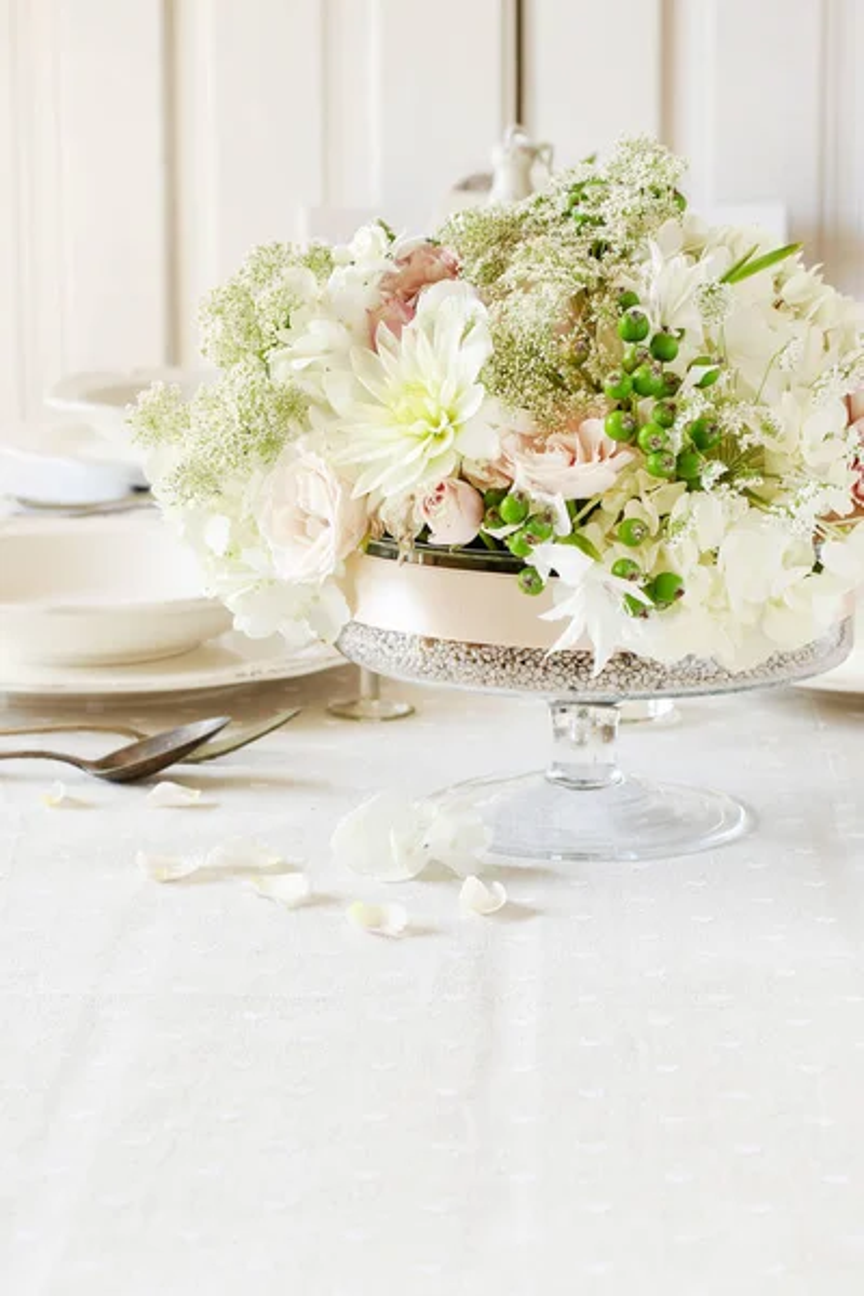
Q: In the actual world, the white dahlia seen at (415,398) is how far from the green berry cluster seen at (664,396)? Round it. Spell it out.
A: twelve centimetres
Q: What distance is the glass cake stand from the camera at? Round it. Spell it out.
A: one hundred forty-eight centimetres
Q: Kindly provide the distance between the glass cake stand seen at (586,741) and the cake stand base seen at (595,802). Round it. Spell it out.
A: three centimetres
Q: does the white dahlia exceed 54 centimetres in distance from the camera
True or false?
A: true
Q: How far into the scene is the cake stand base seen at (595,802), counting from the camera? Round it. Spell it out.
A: one hundred forty-seven centimetres
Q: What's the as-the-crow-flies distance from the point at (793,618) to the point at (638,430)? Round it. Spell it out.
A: twelve centimetres
